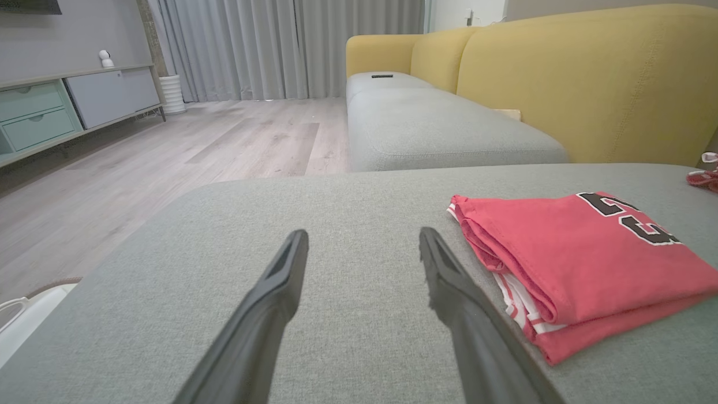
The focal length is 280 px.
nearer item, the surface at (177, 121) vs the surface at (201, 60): surface at (177, 121)
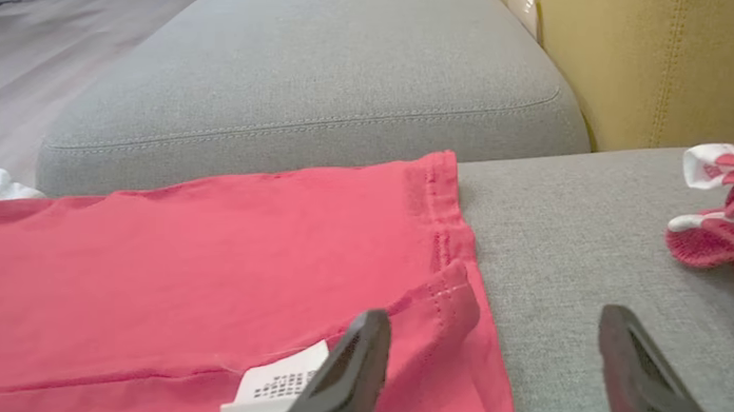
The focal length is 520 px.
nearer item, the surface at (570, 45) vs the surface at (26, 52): surface at (570, 45)
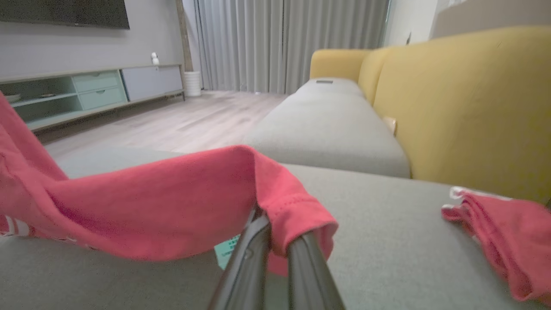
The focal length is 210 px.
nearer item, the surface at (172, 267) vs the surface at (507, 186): surface at (172, 267)
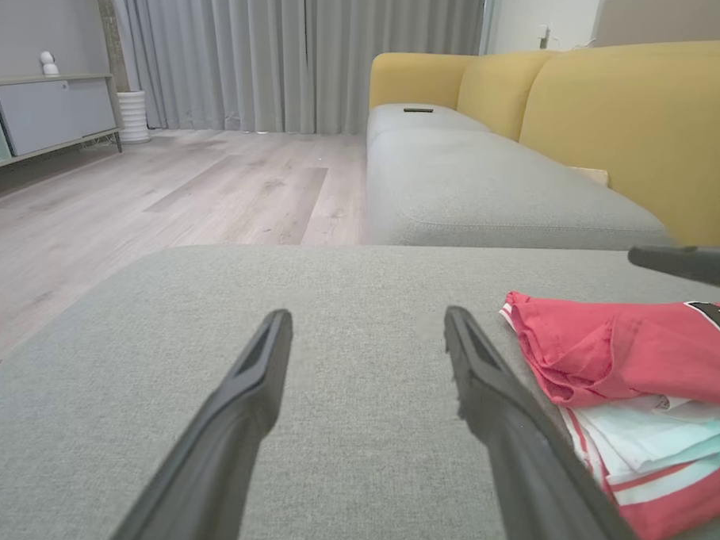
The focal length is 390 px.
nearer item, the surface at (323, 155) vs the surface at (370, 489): surface at (370, 489)
